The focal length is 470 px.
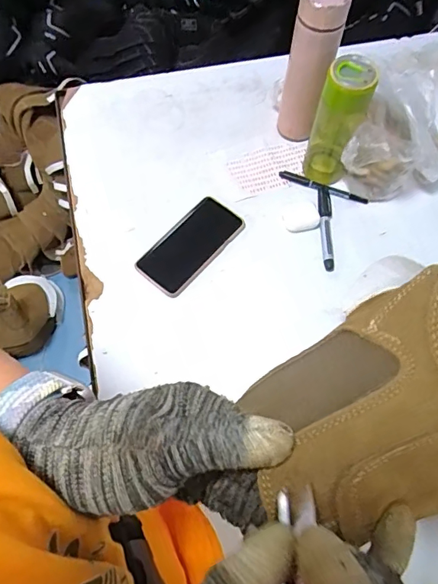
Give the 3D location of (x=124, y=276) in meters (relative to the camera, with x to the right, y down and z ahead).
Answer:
(-0.134, -0.021, 0.663)

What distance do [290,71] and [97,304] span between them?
0.44 meters

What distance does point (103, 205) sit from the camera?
2.398ft

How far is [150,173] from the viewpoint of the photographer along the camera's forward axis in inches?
29.69

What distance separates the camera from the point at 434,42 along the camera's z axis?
92.7 cm

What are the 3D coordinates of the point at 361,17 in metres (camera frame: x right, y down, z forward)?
(0.481, -0.922, 1.572)

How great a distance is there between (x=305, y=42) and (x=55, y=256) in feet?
3.77

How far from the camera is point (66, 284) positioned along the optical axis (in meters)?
1.59

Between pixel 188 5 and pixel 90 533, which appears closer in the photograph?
pixel 90 533

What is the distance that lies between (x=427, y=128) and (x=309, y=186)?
0.20 meters

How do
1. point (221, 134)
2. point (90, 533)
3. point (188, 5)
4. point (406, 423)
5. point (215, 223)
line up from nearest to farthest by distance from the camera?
point (406, 423), point (90, 533), point (215, 223), point (221, 134), point (188, 5)

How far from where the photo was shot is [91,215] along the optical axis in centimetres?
72.4

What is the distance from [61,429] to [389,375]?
16.1cm

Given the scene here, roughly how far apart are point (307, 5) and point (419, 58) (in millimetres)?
403

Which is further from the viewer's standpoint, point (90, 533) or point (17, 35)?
point (17, 35)

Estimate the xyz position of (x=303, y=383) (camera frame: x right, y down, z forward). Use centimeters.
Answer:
(4.3, 4.6, 23.7)

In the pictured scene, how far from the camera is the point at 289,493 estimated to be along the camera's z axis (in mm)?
210

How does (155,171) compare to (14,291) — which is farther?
(14,291)

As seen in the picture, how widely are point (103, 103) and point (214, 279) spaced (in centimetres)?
39.5

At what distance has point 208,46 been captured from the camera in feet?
4.66

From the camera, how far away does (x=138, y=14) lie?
1.35 metres

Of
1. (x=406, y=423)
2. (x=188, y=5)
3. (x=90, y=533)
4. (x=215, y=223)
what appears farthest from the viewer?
(x=188, y=5)

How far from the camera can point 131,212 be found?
28.30 inches
